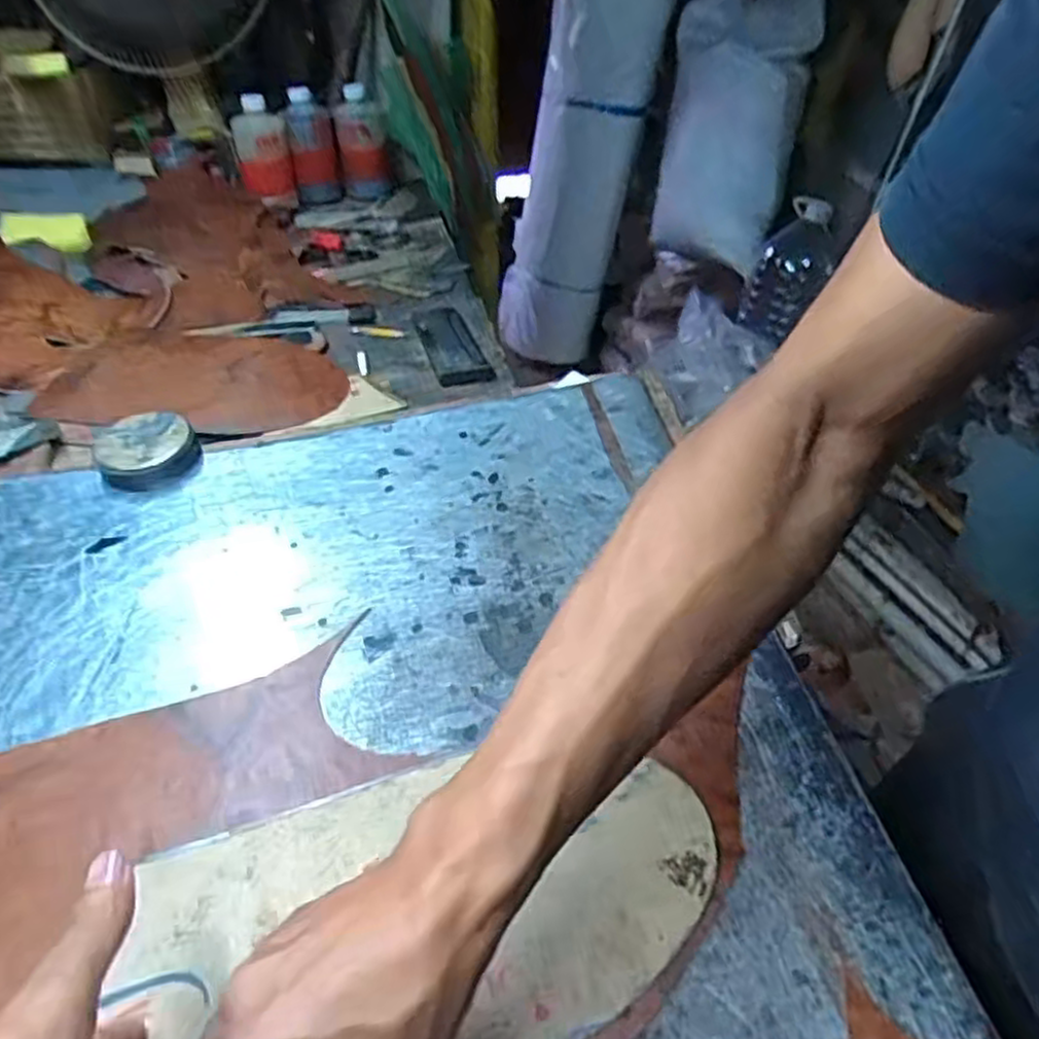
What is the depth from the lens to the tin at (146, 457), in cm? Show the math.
Opposite edges: (91, 451), (202, 451)
True size parallel to the image plane ~ 9.2 cm
Size in pixels = 202 - 91 = 111 px
Focal length ~ 780 px
Distance = focal length * true size / size in pixels = 780 * 9.2 / 111 = 64.6 cm
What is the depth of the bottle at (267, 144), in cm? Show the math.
Opposite edges: (251, 93), (272, 206)
True size parallel to the image plane ~ 16.6 cm
Size in pixels = sqrt((272 - 251)**2 + (206 - 93)**2) = 115 px
Distance = focal length * true size / size in pixels = 780 * 16.6 / 115 = 112.6 cm
